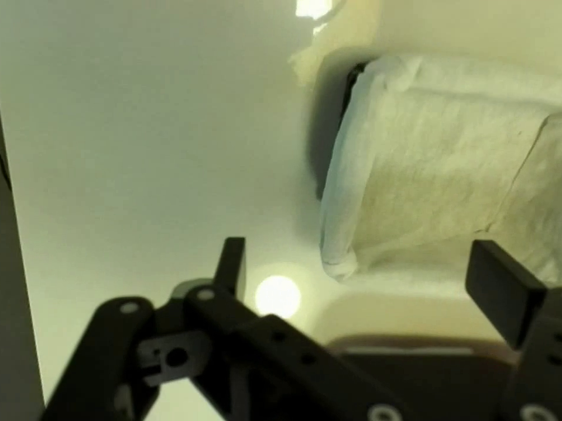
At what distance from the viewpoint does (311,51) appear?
305 millimetres

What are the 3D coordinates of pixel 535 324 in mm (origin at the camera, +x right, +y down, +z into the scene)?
(57, 26, 97)

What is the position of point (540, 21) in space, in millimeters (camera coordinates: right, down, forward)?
(183, -134, 307)

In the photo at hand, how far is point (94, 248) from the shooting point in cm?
35.4

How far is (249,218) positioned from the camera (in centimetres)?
35.2

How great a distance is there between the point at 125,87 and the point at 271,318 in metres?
0.262

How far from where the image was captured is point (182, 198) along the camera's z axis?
13.45 inches

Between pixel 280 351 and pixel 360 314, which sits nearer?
pixel 280 351

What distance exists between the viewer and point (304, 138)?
32.9 cm

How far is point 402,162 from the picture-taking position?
32.2 cm

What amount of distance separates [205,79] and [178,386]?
0.288 meters

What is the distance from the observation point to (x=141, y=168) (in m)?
0.331

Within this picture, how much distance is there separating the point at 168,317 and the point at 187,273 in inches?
10.28

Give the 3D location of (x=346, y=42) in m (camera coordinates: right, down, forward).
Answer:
(0.046, -0.119, 0.305)

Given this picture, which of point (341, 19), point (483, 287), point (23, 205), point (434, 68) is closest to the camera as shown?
point (483, 287)

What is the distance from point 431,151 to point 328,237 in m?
0.114

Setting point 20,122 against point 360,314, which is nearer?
point 20,122

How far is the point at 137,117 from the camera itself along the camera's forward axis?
0.316m

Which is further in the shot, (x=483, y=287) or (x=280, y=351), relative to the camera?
(x=483, y=287)

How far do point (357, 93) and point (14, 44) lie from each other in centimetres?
23.6

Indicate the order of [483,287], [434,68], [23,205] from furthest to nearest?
[23,205], [434,68], [483,287]

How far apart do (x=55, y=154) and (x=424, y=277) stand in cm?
28.0

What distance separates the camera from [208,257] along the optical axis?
0.363 m
